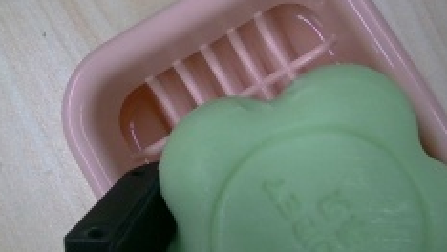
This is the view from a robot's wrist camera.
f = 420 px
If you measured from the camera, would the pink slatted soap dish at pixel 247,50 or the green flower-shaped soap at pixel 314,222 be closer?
green flower-shaped soap

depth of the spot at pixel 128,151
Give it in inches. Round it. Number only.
4

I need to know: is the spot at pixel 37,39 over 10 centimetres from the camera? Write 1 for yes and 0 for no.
1

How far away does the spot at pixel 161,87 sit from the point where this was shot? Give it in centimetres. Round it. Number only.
12

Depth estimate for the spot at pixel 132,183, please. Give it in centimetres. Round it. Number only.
9

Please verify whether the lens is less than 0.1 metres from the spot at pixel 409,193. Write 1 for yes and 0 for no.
1

